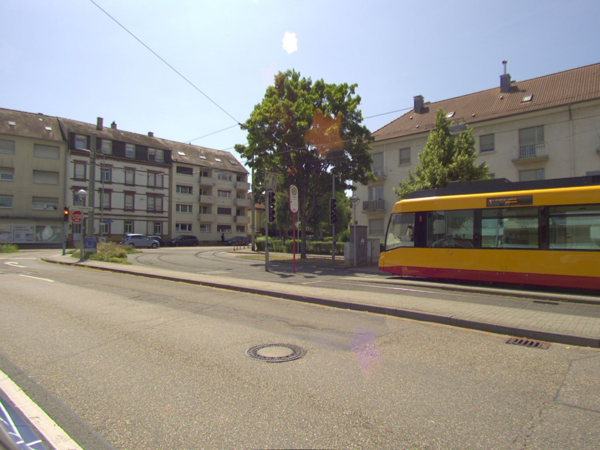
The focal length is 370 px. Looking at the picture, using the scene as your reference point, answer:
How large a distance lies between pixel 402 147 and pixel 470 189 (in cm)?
2065

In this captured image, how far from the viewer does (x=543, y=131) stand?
25.4 m

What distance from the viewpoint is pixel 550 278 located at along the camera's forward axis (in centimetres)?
1048

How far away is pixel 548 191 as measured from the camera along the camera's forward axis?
10658 millimetres

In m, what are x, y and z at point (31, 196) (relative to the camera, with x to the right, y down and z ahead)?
(-30.54, -3.18, 42.60)

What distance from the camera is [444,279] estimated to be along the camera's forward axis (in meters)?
12.9

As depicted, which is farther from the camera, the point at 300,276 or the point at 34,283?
the point at 300,276

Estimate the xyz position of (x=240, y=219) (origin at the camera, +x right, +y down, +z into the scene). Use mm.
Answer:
(-9877, -884, 61695)

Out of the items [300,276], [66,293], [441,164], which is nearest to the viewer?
[66,293]

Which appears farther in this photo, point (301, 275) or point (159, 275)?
point (301, 275)

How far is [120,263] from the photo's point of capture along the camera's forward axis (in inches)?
732

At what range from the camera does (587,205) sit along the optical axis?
11830 mm

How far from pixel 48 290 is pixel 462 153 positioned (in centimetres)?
1674

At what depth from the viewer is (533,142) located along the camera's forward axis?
2529 centimetres

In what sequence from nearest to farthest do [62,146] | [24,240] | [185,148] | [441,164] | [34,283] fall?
[34,283] → [441,164] → [24,240] → [62,146] → [185,148]

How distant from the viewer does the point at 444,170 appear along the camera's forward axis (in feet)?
53.3

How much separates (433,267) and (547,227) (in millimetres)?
3495

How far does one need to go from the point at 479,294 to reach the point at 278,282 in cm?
616

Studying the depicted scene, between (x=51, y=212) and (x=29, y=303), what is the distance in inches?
1685

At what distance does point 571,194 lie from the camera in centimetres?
1029

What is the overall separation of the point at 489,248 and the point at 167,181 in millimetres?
49583

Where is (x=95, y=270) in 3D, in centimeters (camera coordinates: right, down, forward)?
(-866, 188, 1587)

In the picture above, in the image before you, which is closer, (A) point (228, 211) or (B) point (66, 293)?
(B) point (66, 293)
